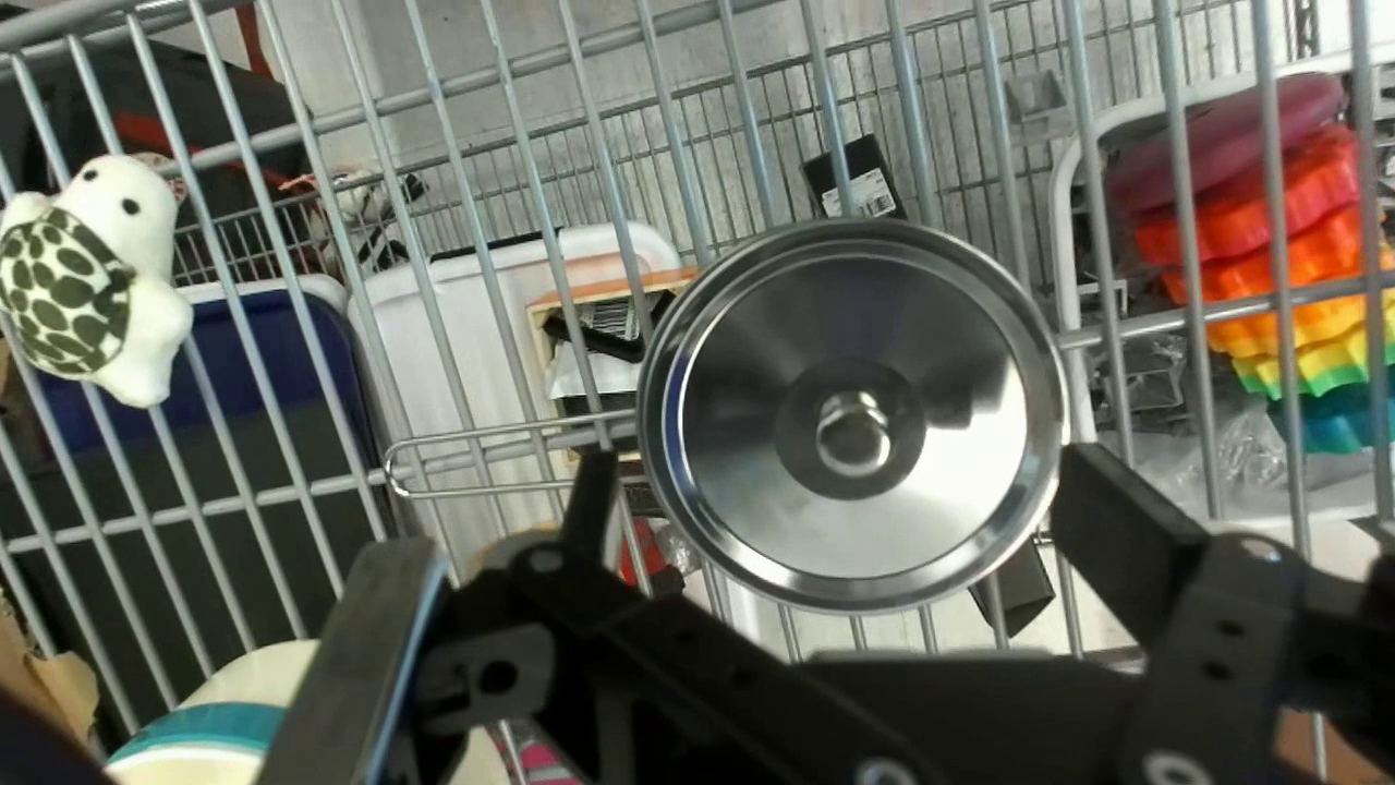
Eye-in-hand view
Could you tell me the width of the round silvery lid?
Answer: Something like 110 millimeters.
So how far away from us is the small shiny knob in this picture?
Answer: 208 millimeters from the camera.
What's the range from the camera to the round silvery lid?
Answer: Estimated at 218 millimeters.
